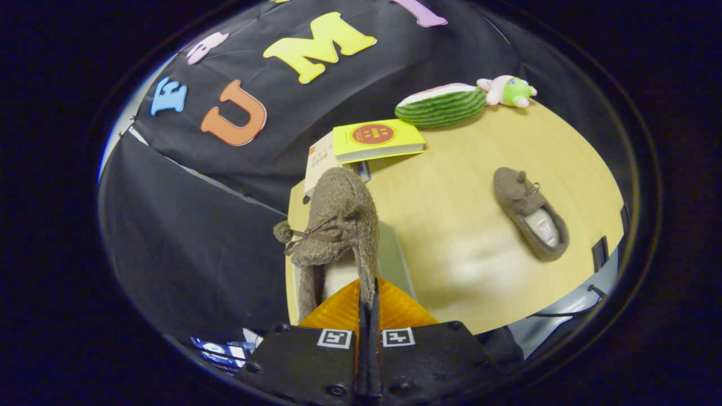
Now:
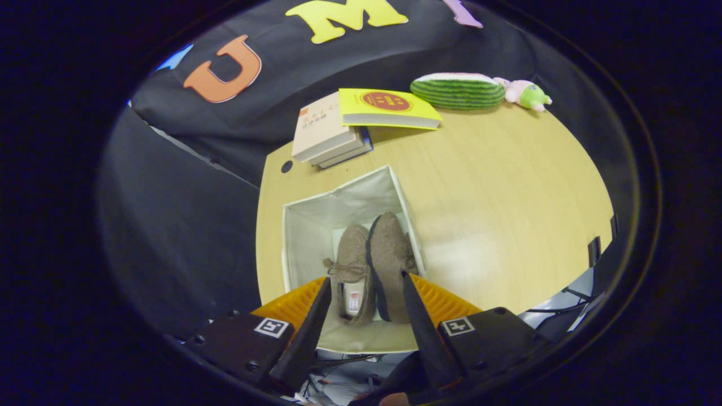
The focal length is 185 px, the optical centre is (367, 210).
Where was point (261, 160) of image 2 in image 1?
[287, 192]
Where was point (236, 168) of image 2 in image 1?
[266, 200]
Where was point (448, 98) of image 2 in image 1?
[428, 119]
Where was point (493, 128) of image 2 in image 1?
[477, 139]
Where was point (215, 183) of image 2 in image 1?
[250, 213]
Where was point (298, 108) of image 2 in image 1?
[308, 146]
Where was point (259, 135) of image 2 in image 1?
[281, 171]
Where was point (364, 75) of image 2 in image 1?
[357, 106]
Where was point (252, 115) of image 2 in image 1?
[271, 155]
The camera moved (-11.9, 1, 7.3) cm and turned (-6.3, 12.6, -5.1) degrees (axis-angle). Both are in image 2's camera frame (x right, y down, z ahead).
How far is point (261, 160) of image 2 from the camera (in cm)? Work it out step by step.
Match in image 1: (287, 192)
Lens distortion: too large to triangulate
Depth ≈ 75.3 cm
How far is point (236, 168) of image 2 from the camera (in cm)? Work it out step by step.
Match in image 1: (266, 200)
Lens distortion: too large to triangulate
Depth ≈ 75.0 cm
